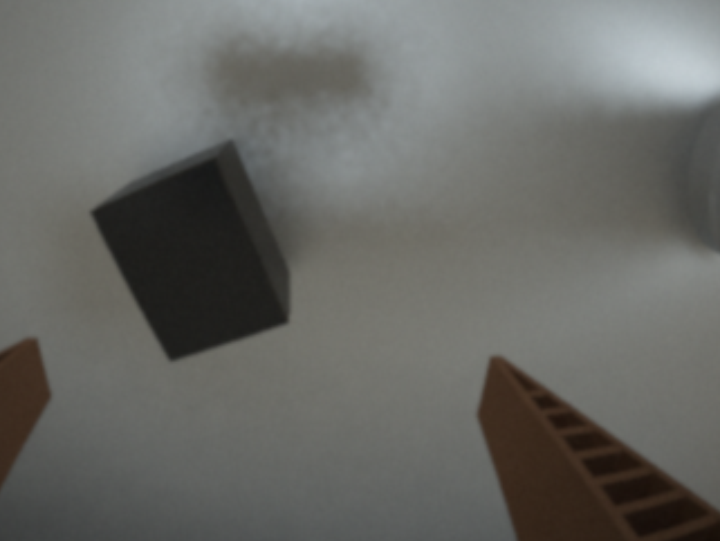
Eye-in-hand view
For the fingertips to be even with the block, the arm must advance 0.069m.
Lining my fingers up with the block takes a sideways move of 0.026m to the left.
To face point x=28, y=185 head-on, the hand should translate 0.114m to the left and 0.017m up.
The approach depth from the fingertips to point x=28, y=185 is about 0.110m.
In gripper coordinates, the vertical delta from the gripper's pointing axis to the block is 0.003m up.
